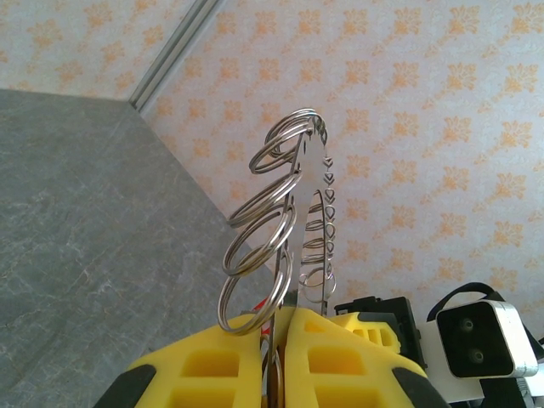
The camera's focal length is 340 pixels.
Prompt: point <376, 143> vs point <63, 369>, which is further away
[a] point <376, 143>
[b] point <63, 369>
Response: [a]

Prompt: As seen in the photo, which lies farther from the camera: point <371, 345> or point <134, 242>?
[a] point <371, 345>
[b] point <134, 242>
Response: [b]

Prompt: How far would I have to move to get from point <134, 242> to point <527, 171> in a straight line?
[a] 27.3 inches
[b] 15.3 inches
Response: [a]

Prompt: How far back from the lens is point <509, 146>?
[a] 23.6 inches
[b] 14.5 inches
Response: [a]

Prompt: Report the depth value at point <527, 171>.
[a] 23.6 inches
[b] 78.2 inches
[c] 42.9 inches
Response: [a]

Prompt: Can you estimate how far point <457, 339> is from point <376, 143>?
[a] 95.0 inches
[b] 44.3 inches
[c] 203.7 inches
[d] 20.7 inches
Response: [d]

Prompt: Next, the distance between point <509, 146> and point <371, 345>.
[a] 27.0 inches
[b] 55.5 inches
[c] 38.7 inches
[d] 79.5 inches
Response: [a]

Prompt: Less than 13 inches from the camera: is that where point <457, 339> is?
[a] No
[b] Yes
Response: [b]

